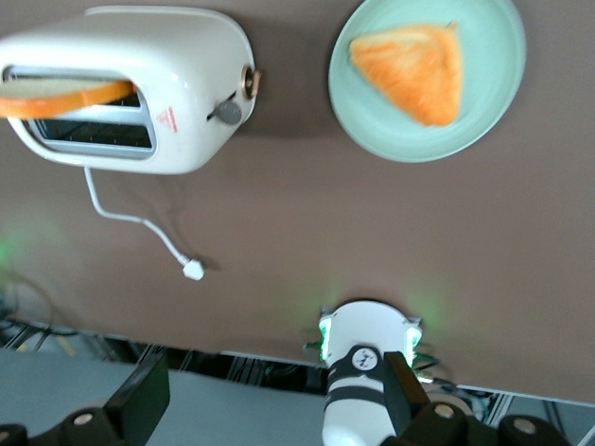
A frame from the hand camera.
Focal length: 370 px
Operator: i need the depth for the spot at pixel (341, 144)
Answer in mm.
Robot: 486 mm
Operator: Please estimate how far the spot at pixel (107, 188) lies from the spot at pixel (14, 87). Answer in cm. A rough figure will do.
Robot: 33 cm
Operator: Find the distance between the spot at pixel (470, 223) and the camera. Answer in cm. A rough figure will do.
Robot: 52 cm
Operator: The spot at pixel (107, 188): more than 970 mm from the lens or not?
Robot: no
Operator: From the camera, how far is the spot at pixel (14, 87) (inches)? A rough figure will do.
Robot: 12 in
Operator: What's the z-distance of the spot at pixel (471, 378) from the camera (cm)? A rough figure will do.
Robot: 74 cm
